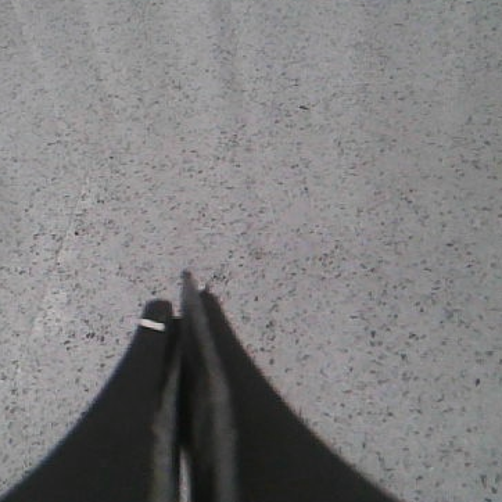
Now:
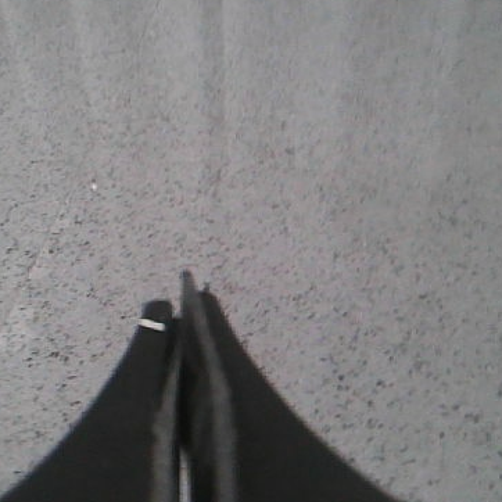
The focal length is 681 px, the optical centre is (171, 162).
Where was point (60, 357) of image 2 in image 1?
[96, 337]
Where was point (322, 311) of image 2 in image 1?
[349, 268]
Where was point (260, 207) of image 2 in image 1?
[279, 168]
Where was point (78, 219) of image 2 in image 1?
[100, 198]
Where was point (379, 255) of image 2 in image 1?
[403, 207]
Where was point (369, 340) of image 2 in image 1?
[398, 293]
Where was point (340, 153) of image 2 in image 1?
[357, 104]
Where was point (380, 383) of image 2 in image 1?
[413, 335]
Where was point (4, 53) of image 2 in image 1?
[11, 34]
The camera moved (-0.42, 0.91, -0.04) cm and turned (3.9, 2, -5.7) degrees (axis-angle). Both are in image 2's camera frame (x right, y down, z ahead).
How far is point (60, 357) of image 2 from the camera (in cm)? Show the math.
Same point in image 1: (96, 337)
Lens distortion: small
Without the rotation = (96, 337) rotated by (-3.9, -2, 5.7) degrees = (50, 379)
Shift in y = 379 - 357 = 22 px
Pixels from centre = 379 - 162 = 217 px
Depth = (focal length * move down - pixels from centre * move ahead) / shift = (681 * 0.91 - 217 * (-0.04)) / 22 = (619.71 - (-8.68)) / 22 = 628.39 / 22 = 28.6 cm
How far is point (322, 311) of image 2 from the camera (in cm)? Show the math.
Same point in image 1: (349, 268)
Lens distortion: small
Without the rotation = (349, 268) rotated by (-3.9, -2, 5.7) degrees = (312, 331)
Shift in y = 331 - 311 = 20 px
Pixels from centre = 331 - 162 = 169 px
Depth = (focal length * move down - pixels from centre * move ahead) / shift = (681 * 0.91 - 169 * (-0.04)) / 20 = (619.71 - (-6.76)) / 20 = 626.47 / 20 = 31.3 cm
